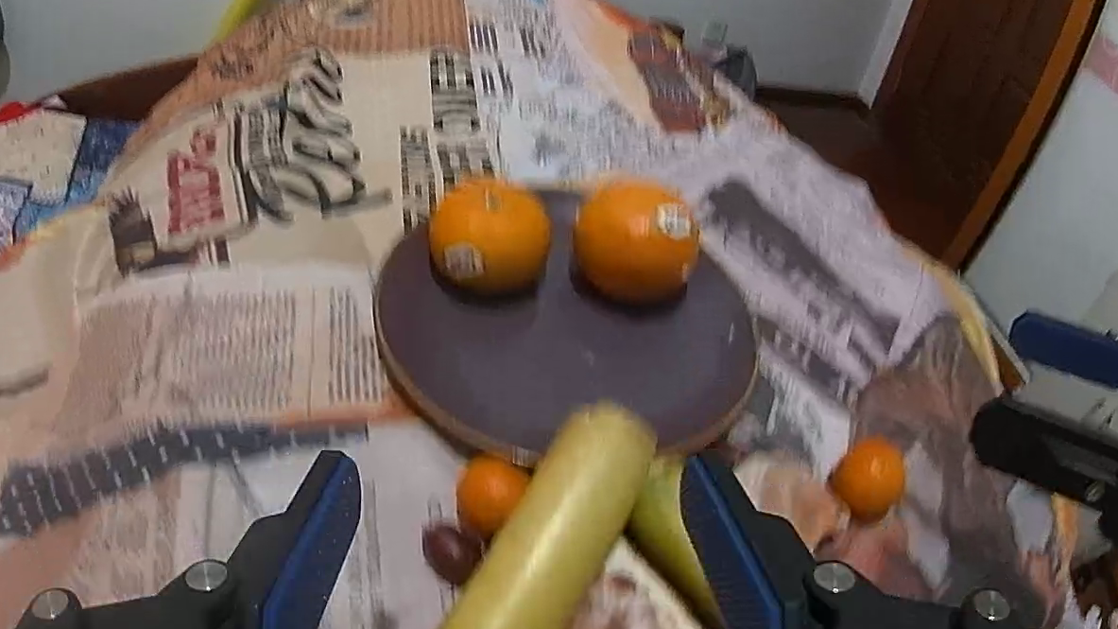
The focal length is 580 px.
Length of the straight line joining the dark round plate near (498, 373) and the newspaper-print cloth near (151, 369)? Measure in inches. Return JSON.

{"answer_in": 6.7}

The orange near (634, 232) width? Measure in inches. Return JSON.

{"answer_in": 2.5}

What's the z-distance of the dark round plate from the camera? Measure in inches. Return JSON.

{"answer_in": 10.6}

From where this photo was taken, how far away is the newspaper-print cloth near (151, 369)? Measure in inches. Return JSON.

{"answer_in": 9.3}

